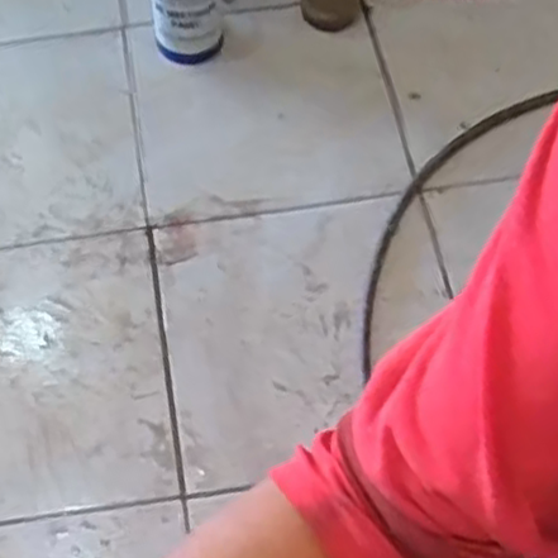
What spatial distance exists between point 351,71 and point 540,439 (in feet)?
2.674

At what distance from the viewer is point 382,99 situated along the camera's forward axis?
3.491ft

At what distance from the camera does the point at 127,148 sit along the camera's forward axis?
100.9cm

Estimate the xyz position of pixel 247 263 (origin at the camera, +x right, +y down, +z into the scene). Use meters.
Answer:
(-0.034, -0.016, 0.943)

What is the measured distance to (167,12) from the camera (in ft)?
3.358

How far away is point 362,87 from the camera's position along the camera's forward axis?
1071 mm

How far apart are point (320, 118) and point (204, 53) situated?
17.4cm

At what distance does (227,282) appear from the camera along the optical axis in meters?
0.932

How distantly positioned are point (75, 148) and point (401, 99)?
38.7 cm

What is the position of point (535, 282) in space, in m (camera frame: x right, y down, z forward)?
(0.089, 0.001, 0.319)

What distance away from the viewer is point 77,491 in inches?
32.56

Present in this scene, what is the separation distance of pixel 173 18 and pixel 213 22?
58mm

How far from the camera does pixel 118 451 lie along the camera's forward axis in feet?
2.791

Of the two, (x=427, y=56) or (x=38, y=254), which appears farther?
(x=427, y=56)

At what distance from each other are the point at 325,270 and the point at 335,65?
0.941 ft

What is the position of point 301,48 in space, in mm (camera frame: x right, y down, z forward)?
(27, -282, 1095)

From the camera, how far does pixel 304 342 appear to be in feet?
2.996

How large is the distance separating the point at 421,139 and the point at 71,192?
1.319 feet

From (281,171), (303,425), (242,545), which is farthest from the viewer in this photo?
(281,171)

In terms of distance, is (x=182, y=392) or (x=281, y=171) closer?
(x=182, y=392)

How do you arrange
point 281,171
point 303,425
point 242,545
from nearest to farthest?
point 242,545, point 303,425, point 281,171

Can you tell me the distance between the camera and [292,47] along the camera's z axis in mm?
1094
